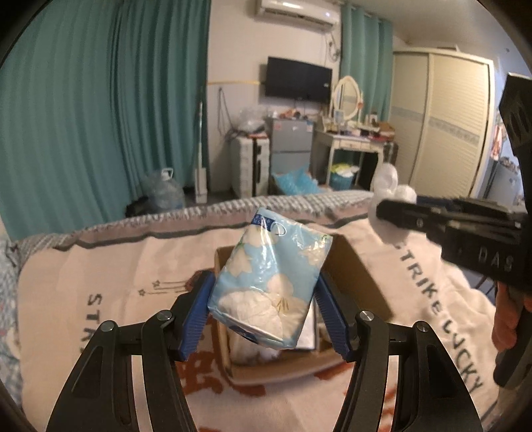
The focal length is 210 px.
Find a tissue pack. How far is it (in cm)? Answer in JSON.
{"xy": [261, 296], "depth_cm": 10.7}
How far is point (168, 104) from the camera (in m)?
1.542
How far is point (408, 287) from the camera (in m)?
0.346
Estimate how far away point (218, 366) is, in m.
0.249
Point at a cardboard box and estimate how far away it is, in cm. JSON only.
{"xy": [344, 266], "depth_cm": 33.2}
